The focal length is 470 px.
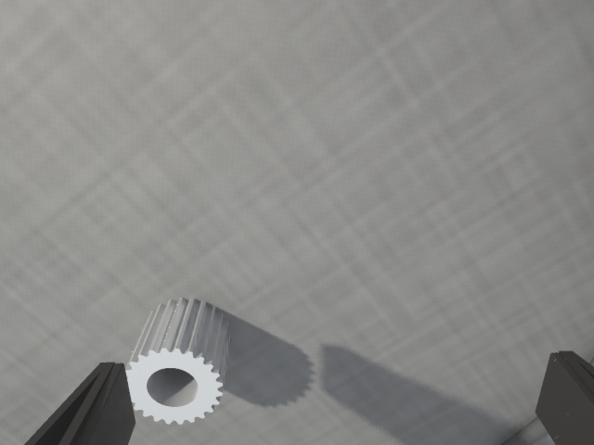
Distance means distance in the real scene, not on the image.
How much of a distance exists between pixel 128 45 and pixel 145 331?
0.073 metres

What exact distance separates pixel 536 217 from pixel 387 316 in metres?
0.050

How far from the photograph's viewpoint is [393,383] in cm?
15.2

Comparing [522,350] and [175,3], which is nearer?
[175,3]

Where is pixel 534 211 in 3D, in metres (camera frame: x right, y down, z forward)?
(0.065, -0.003, 0.128)

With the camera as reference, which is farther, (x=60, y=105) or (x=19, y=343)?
(x=19, y=343)

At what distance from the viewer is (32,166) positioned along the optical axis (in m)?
0.119

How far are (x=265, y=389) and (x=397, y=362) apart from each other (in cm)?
4.3

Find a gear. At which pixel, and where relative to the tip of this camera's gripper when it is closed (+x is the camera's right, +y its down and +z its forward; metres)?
[187,349], offset (-0.036, -0.002, 0.021)

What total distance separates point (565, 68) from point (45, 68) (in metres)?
0.123

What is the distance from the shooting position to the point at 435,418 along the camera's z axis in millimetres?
159

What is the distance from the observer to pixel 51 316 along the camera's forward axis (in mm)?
138

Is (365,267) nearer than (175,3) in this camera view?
No

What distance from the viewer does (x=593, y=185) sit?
126 mm

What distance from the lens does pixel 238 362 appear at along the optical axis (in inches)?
5.78

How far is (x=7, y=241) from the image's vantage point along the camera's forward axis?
0.127 metres

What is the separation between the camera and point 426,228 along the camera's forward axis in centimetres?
13.0

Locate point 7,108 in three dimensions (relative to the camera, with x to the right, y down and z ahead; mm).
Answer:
(-69, -28, 113)
